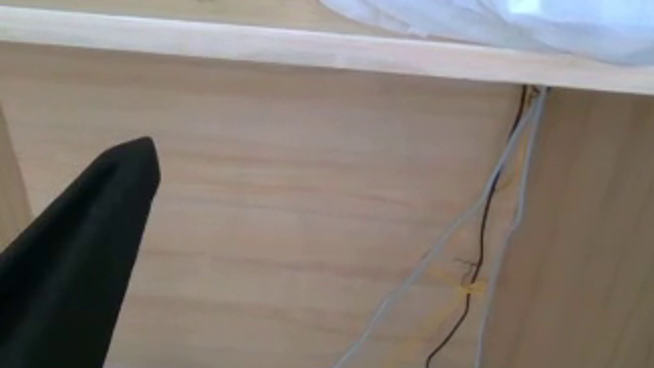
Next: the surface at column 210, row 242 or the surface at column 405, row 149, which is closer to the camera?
surface at column 405, row 149
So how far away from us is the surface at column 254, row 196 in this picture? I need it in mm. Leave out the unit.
1045
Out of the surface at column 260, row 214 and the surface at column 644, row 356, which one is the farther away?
surface at column 260, row 214
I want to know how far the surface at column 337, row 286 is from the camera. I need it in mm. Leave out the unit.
1148
